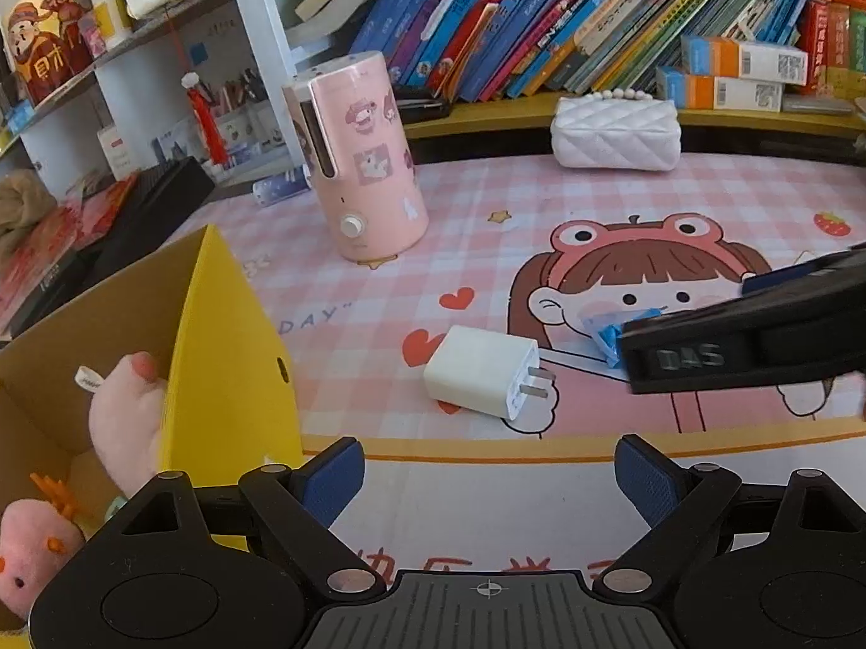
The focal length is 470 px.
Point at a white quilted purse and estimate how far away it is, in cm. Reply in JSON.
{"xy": [620, 129], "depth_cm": 38.1}
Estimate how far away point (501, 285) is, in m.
0.326
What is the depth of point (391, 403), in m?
0.264
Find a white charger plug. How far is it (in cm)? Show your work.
Position in the image: (484, 371)
Edge pixels: (433, 355), (533, 383)
Apparent span = sqrt((533 - 433)^2 + (383 - 355)^2) = 104 px
Physical span ≈ 5.5 cm
Distance = focal length * physical span / apparent span = 470 * 5.5 / 104 = 24.9 cm
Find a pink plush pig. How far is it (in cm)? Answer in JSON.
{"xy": [127, 407], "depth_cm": 19.6}
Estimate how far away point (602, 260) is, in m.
0.329
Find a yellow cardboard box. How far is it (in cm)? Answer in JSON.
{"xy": [186, 305], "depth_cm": 16.7}
